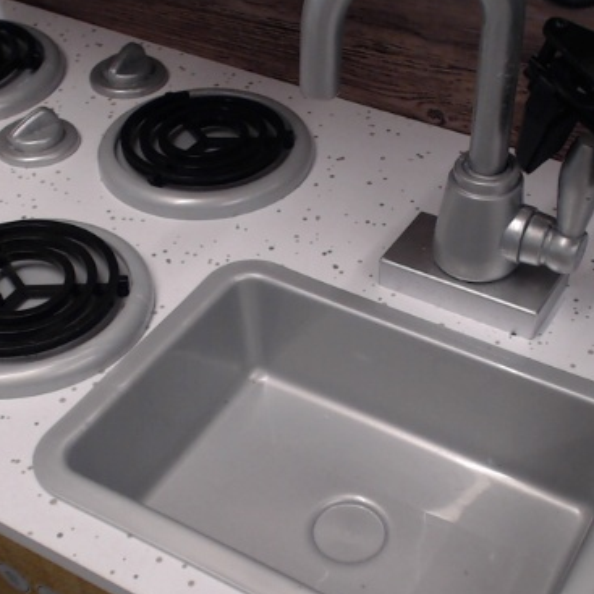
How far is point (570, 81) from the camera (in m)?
0.426
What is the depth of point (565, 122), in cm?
45.5
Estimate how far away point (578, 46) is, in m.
0.412
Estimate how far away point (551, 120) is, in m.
0.433
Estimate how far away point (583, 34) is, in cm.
41.6
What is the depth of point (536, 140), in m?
0.444
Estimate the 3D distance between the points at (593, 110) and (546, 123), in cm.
2.1
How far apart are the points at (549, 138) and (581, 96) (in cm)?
3.3
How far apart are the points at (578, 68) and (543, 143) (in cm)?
4.8
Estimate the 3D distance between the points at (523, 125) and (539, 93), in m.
0.021
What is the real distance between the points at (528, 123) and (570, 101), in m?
0.021
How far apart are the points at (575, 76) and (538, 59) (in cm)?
1.8
